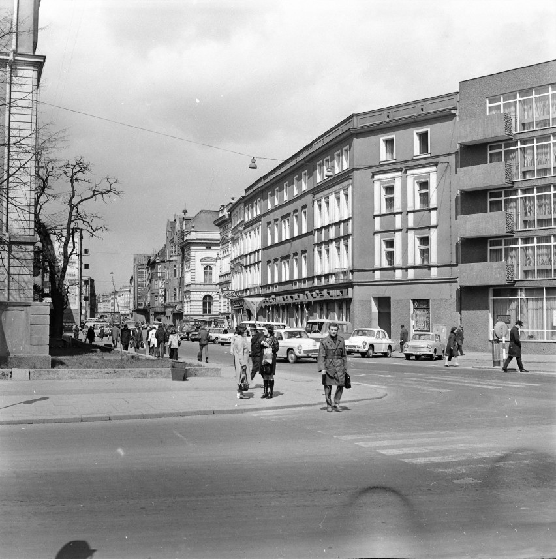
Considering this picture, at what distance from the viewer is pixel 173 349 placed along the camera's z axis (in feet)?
99.0

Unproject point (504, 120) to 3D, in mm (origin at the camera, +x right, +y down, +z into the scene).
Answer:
(13132, -9183, 40219)

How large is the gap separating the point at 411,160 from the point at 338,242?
9.09 metres

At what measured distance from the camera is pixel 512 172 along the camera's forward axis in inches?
1606

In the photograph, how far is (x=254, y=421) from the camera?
1355cm

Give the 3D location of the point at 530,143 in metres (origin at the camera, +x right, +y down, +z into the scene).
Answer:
(14.63, -7.85, 40.19)

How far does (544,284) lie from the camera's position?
130 feet

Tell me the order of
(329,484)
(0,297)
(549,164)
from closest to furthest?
(329,484) < (0,297) < (549,164)

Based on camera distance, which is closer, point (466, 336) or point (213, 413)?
point (213, 413)

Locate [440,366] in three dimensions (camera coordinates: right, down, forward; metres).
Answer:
(7.45, 4.00, 31.77)

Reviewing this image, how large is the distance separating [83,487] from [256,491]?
1906 mm

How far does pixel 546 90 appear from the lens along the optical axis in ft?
129

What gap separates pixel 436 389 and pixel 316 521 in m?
14.5

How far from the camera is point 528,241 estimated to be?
133 ft

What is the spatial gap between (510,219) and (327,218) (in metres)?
17.0

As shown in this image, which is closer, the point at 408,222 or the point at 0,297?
the point at 0,297

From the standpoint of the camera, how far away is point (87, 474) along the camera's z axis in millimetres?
8320

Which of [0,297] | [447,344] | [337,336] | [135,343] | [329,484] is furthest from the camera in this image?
[135,343]

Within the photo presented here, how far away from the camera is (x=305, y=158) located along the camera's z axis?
59250 millimetres

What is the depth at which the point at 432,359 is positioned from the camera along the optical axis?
38375 millimetres

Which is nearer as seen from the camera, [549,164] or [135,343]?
[549,164]

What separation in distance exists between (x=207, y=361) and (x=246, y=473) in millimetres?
25875

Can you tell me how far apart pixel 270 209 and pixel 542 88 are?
1380 inches
